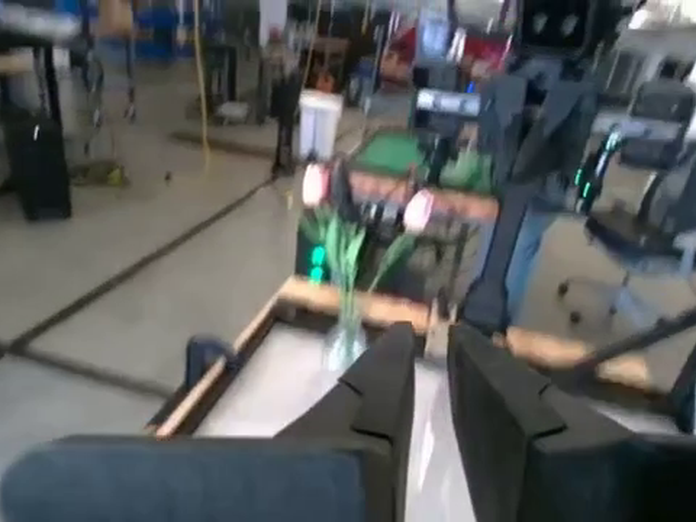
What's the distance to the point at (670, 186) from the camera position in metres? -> 2.59 m
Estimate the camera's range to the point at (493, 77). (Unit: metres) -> 0.29 m
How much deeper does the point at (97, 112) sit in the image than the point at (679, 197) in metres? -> 1.94 m
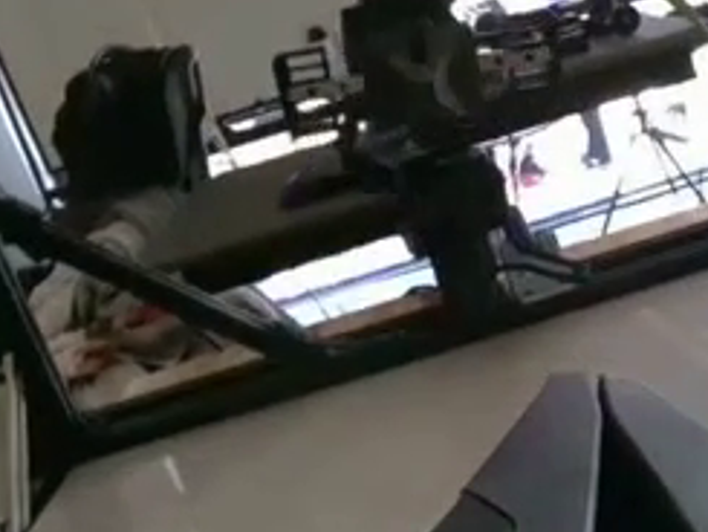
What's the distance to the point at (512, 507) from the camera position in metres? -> 0.07 m
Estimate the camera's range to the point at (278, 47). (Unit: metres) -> 3.16 m
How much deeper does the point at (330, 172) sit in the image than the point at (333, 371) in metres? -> 0.45 m
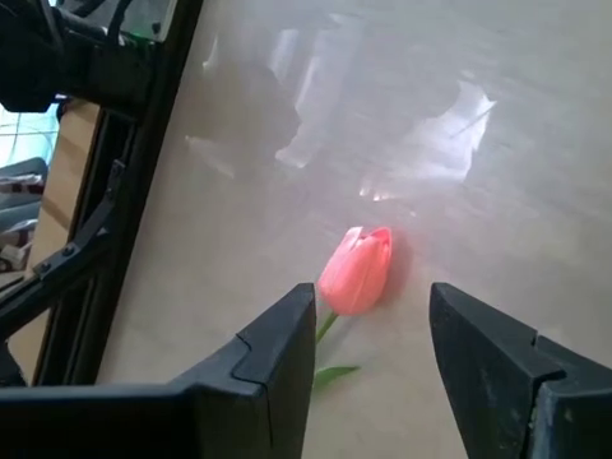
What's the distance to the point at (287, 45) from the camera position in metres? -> 0.27 m
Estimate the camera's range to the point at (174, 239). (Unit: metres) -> 0.33 m
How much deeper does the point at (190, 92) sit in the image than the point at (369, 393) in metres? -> 0.10 m
